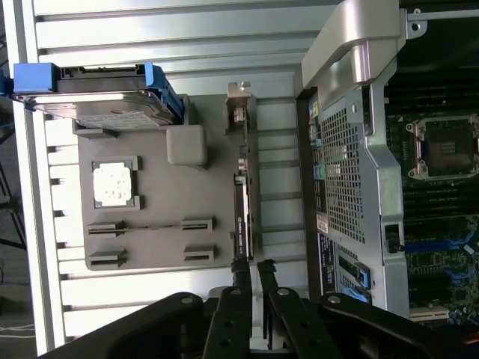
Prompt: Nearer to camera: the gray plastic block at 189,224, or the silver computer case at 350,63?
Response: Checking the gray plastic block at 189,224 against the silver computer case at 350,63, the one with less depth is the silver computer case.

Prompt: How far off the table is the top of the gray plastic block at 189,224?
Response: The top of the gray plastic block at 189,224 is 3 centimetres above the table.

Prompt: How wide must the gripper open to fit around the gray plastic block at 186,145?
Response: The gray plastic block at 186,145 measures 3 centimetres across.

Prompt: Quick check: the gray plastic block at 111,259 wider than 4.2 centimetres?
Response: No

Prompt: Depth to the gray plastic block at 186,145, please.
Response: The gray plastic block at 186,145 sits 22 centimetres from the camera.

